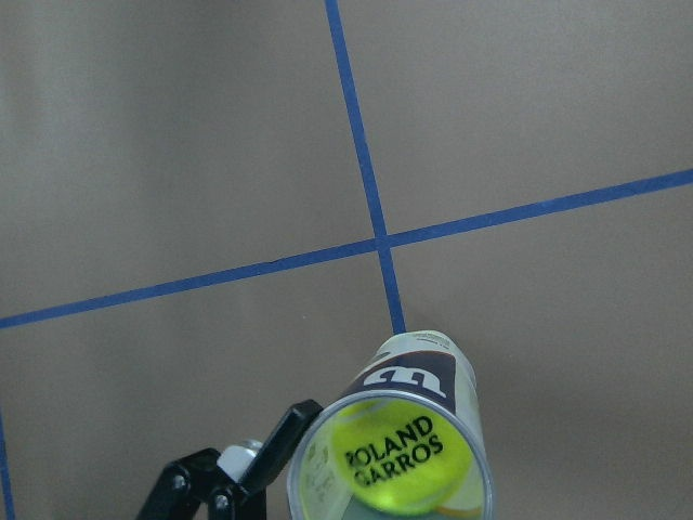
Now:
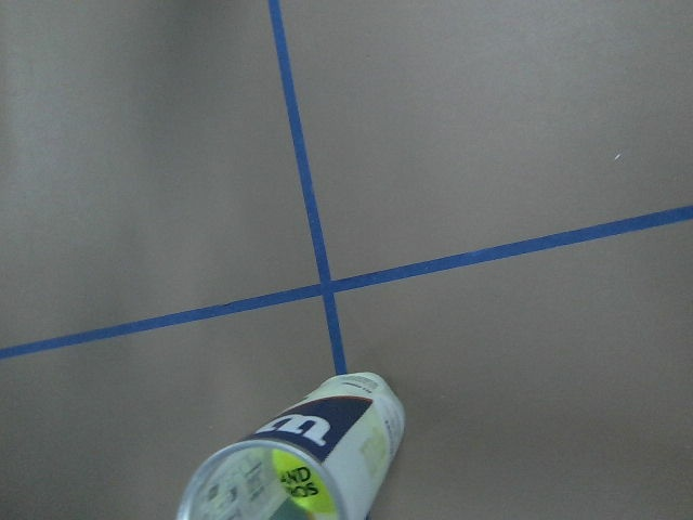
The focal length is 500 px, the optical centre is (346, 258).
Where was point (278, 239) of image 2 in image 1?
[329, 193]
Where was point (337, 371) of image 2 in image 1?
[395, 329]
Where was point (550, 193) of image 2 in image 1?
[627, 137]
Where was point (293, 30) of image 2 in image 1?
out of view
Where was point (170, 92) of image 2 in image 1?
[209, 38]
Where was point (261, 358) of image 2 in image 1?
[311, 317]
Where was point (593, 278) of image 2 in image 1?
[674, 228]
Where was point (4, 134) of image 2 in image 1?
[31, 87]
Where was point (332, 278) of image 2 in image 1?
[388, 233]
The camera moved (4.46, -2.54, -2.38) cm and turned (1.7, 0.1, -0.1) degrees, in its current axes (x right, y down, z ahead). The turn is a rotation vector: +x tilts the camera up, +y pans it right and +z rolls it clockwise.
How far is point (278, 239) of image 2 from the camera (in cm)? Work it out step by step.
Match in image 1: (329, 193)
Lens distortion: small
Corrected for the turn = (329, 193) rotated by (-1.7, -0.1, 0.1) degrees = (328, 208)
Parallax in x = 328 − 278 = 50 px
Pixels from centre = 328 − 346 = -18 px
Depth = (focal length × move right − pixels from centre × move ahead) ÷ parallax = (500 × 4.46 − (-18) × (-2.38)) ÷ 50 = (2230 − 42.84) ÷ 50 = 2187.16 ÷ 50 = 43.7 cm
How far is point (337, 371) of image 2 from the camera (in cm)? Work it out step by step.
Match in image 1: (395, 329)
Lens distortion: small
Corrected for the turn = (395, 329) rotated by (-1.7, -0.1, 0.1) degrees = (394, 344)
Parallax in x = 394 − 337 = 57 px
Pixels from centre = 394 − 346 = 48 px
Depth = (focal length × move right − pixels from centre × move ahead) ÷ parallax = (500 × 4.46 − 48 × (-2.38)) ÷ 57 = (2230 − (-114.24)) ÷ 57 = 2344.24 ÷ 57 = 41.1 cm
